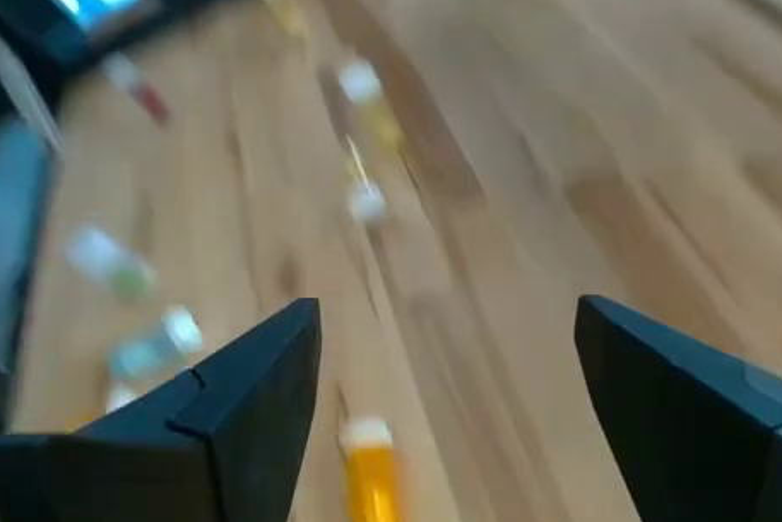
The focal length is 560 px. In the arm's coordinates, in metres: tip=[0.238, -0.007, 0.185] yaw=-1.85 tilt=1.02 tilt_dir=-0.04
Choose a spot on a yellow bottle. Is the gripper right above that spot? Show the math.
Yellow bottle: at (365, 437)
Spot straight below the gripper: (578, 490)
Gap right in the image ≈ -0.113 m
Gap up in the image ≈ 0.034 m
Image right, in the arm's axes = (cos(yaw), sin(yaw)) = (cos(-1.85), sin(-1.85)) = (-0.276, -0.961)
Image up, in the arm's axes = (-sin(yaw), cos(yaw)) = (0.961, -0.276)
Move = gap right · image right + gap up · image up = -0.113 · (-0.276, -0.961) + 0.034 · (0.961, -0.276) = (0.064, 0.099) m
Target = tip + move = (0.238, -0.007) + (0.064, 0.099) = (0.302, 0.092) m
Distance to move = √(0.064² + 0.099²) = 0.118 m
Lined up (within 0.02 m)? 0.118 ≥ 0.02, so no
